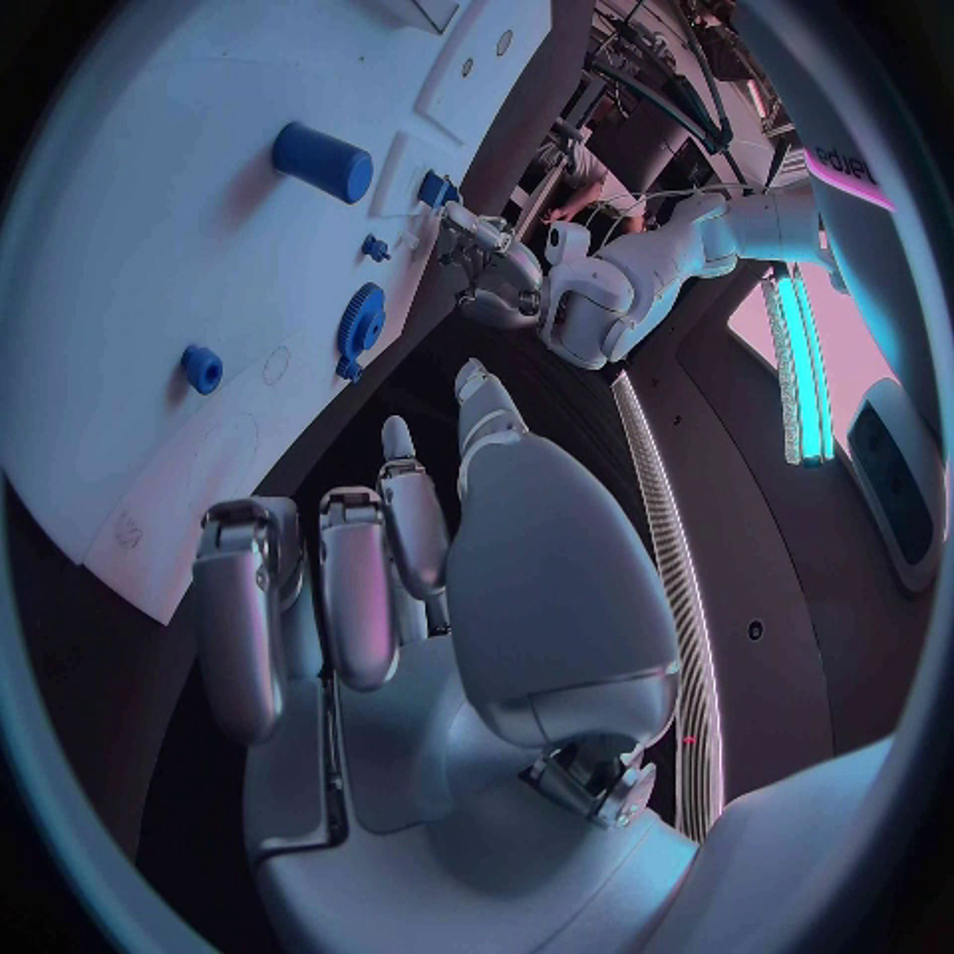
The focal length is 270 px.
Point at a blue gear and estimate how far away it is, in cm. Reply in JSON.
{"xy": [362, 322], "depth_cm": 20.9}
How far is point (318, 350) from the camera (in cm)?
18.5
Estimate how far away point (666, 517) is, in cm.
156.7
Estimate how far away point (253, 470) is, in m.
0.165
